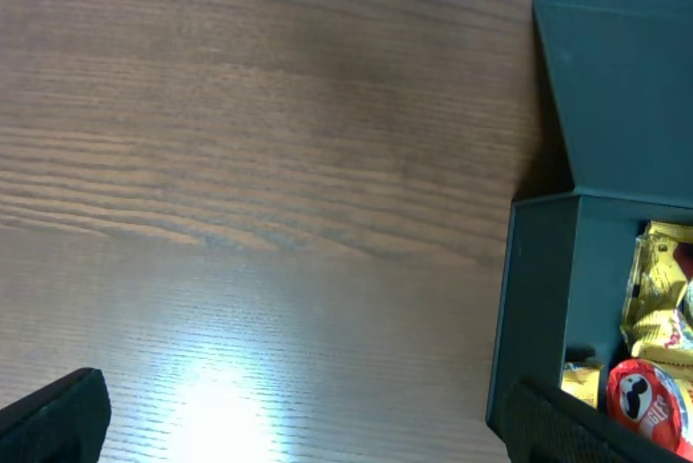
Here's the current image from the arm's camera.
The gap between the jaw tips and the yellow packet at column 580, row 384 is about 31.4 cm.
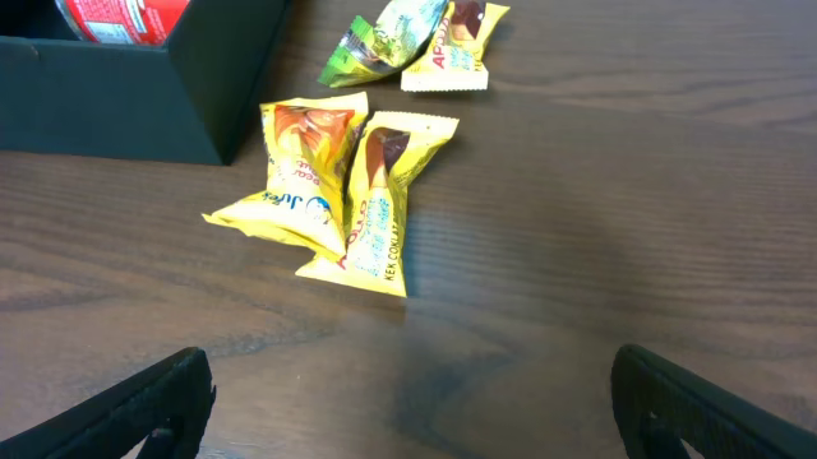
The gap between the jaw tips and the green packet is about 21.9 cm.
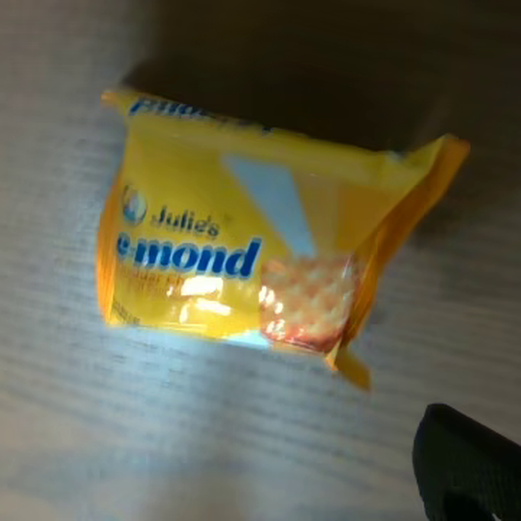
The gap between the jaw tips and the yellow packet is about 4.5 cm.
